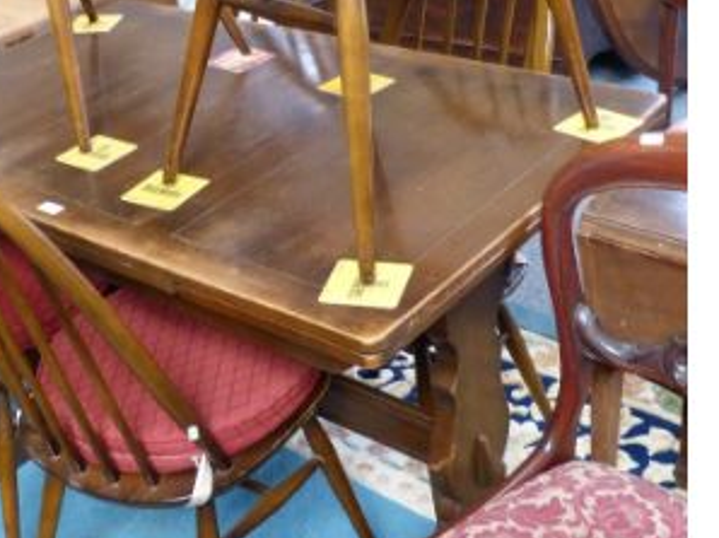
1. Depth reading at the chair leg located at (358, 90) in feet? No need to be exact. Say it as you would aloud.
seven feet
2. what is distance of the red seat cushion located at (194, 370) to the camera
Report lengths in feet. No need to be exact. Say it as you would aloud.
eight feet
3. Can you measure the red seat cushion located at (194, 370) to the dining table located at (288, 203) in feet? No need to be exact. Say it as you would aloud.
one foot
